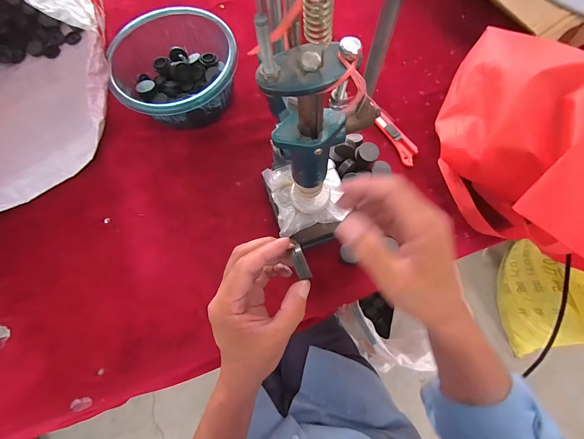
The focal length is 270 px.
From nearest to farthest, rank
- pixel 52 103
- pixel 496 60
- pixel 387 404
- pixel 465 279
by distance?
pixel 496 60
pixel 387 404
pixel 52 103
pixel 465 279

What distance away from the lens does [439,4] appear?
552mm

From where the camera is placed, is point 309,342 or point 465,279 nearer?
point 309,342

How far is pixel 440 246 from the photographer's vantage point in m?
0.201

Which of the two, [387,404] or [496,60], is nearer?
[496,60]

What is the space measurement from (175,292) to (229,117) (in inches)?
12.38

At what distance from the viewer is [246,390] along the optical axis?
0.260 m

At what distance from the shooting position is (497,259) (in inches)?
39.85

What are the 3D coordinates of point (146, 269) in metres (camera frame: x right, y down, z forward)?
(-0.227, 0.078, 0.430)

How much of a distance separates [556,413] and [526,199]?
1175 millimetres

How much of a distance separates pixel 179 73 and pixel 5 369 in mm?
546

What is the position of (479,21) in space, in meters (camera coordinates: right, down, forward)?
(0.375, -0.395, 0.530)

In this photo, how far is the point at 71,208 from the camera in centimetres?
46.5

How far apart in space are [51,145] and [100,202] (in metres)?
0.153

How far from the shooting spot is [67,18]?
358 mm

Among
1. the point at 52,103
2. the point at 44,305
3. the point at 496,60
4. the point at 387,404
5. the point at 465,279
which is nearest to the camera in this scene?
the point at 496,60

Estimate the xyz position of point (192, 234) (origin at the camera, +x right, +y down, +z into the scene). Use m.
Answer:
(-0.162, 0.025, 0.448)

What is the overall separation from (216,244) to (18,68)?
1.899ft

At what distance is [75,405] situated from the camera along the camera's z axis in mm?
382

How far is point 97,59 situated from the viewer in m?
0.398

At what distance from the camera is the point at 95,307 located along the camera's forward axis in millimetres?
417

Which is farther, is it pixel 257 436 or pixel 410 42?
pixel 410 42

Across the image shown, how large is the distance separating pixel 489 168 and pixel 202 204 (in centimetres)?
43.4
